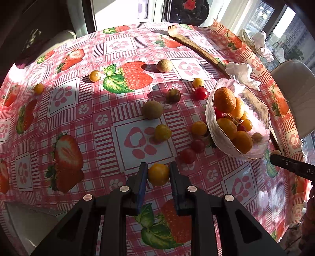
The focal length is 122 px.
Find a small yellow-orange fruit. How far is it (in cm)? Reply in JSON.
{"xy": [158, 175], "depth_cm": 10.9}
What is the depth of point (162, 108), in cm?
16.1
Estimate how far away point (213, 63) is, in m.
0.234
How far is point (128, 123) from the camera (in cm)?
16.7
